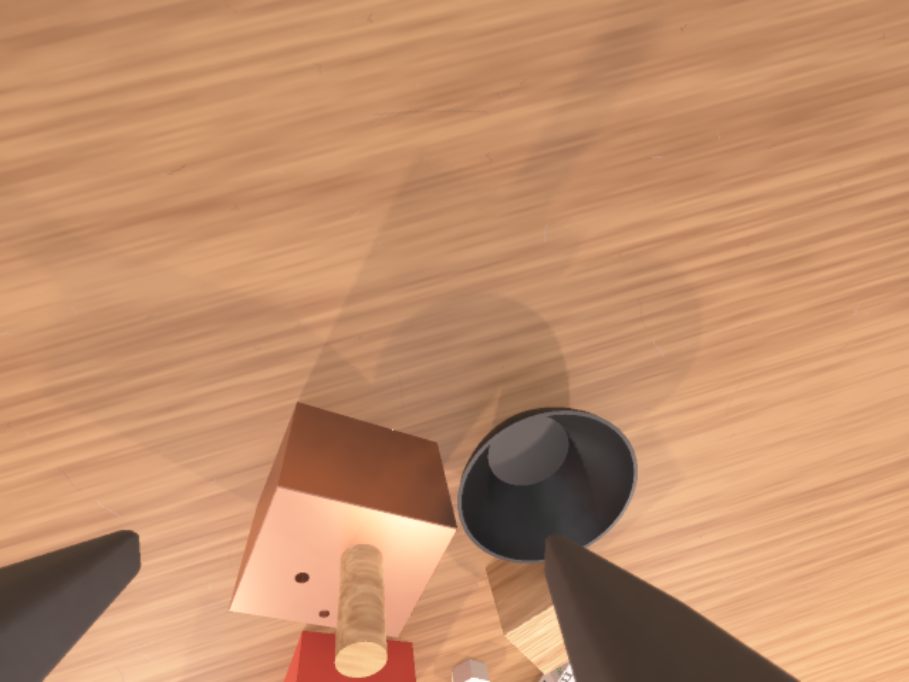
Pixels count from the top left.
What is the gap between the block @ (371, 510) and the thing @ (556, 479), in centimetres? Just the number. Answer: 0.6
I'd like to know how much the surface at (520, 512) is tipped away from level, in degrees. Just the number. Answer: 54
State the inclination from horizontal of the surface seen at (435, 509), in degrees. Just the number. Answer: 90
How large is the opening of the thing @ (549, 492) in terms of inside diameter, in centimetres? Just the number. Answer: 9.4
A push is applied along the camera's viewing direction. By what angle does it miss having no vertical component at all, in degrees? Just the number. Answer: 65
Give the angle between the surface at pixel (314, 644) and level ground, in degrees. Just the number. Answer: 90
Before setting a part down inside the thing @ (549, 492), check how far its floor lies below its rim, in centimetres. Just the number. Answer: 3.7
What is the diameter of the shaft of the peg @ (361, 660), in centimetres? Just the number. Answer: 1.9
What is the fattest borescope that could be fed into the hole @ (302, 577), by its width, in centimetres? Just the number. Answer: 0.6
